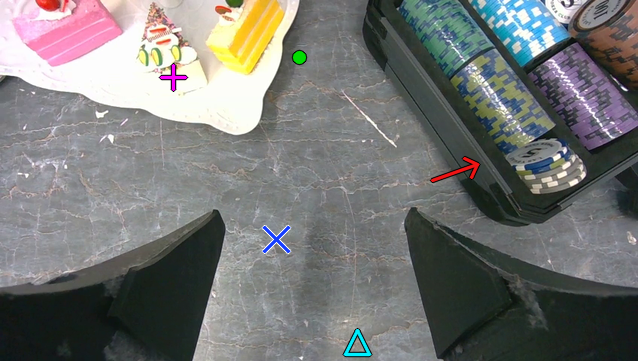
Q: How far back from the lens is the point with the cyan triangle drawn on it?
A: 23.9 centimeters
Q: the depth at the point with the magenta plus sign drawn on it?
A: 25.8 centimeters
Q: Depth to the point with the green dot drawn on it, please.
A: 29.3 centimeters
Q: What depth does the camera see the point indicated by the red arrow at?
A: 22.7 centimeters
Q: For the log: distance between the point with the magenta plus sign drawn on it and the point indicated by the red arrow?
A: 24.0 centimeters
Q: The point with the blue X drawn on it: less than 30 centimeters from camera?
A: yes
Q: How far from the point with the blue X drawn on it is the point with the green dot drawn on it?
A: 16.3 centimeters
